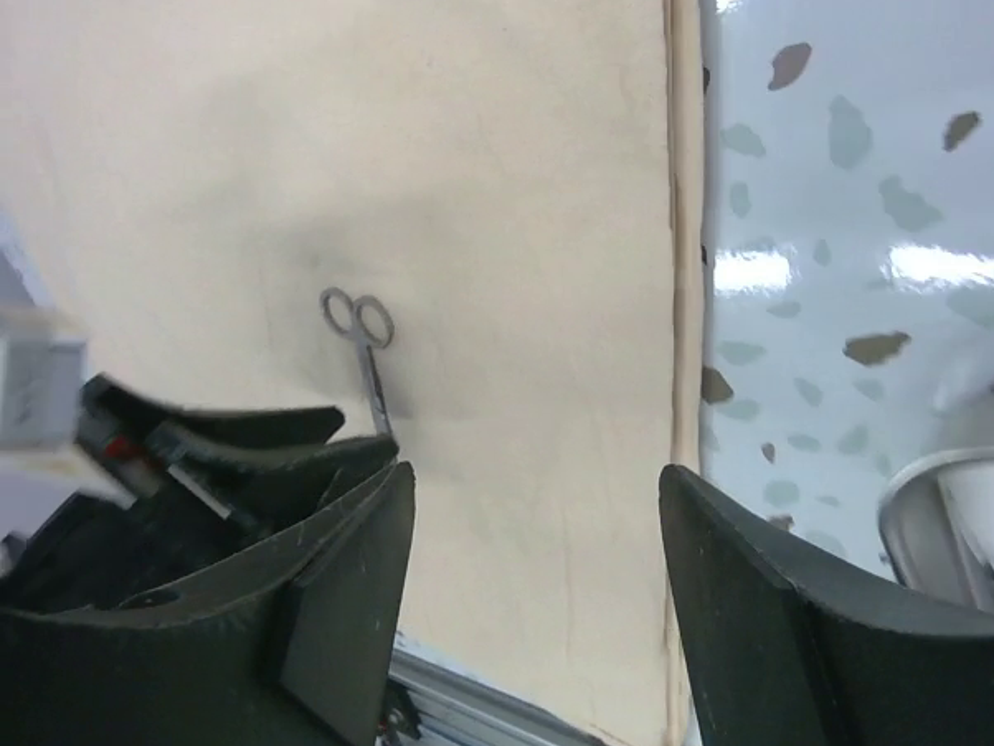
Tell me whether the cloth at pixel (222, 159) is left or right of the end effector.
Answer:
left
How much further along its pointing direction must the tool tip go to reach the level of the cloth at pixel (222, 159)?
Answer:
Looks like 23.3 centimeters.
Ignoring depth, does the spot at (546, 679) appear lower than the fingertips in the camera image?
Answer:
Yes.
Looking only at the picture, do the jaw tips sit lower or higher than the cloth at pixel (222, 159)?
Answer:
The jaw tips are lower in the picture.
